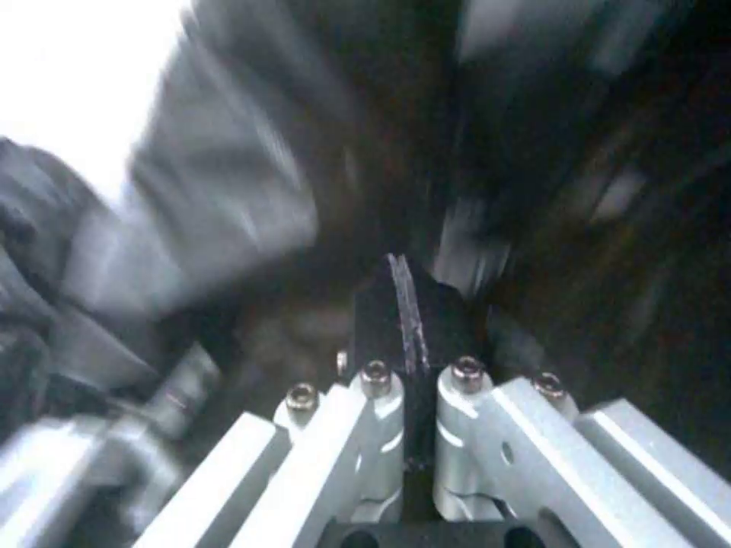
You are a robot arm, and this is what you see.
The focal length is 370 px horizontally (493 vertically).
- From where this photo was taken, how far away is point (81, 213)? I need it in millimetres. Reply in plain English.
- The range from the camera to point (81, 213) is 490 mm.
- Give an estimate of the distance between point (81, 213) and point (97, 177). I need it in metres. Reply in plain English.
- The estimated distance from point (97, 177) to point (81, 213) is 0.05 m.
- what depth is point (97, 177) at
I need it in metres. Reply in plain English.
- Looking through the camera, point (97, 177) is about 0.52 m away.
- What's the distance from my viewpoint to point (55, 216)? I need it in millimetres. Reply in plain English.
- The distance between the lens and point (55, 216) is 470 mm.
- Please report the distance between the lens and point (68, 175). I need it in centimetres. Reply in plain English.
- In camera coordinates, point (68, 175) has a depth of 50 cm.
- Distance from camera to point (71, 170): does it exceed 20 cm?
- Yep
